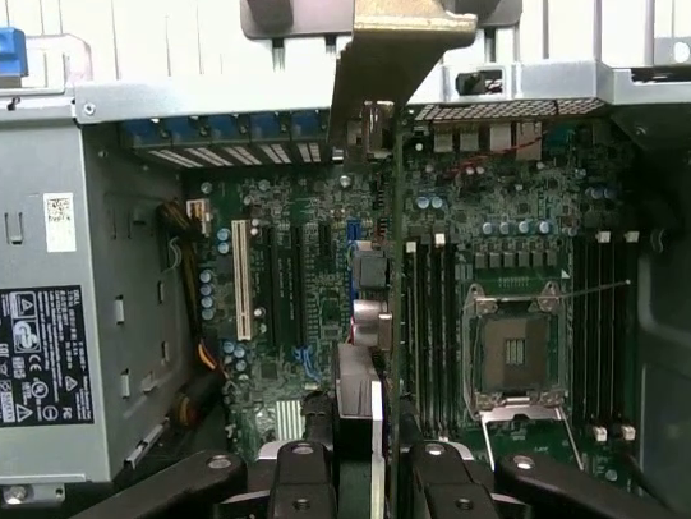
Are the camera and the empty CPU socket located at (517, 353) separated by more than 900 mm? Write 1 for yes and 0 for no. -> 0
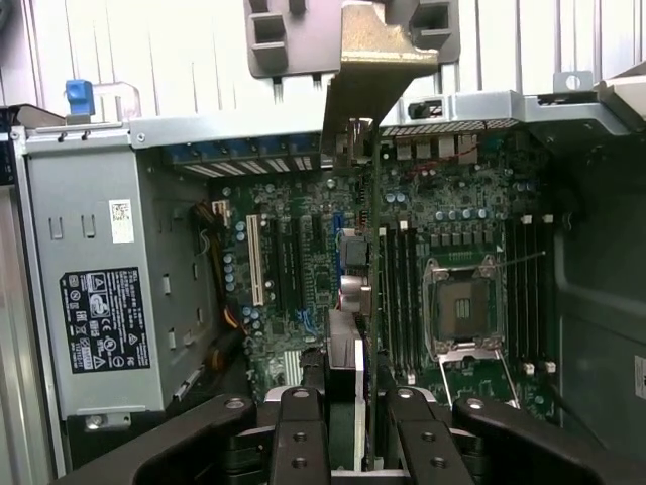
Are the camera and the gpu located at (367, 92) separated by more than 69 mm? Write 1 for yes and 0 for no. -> 1
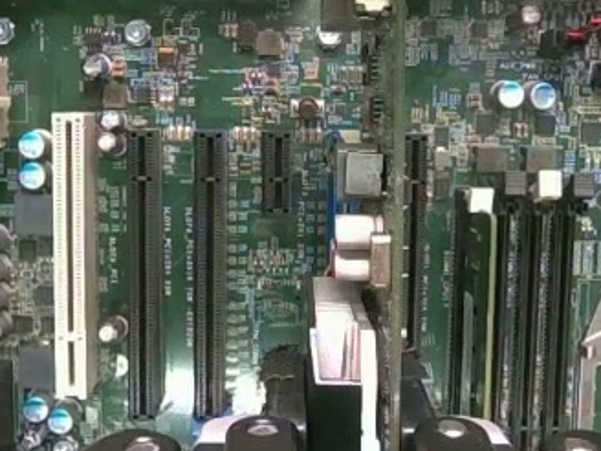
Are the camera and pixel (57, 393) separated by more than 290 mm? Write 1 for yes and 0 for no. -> 0
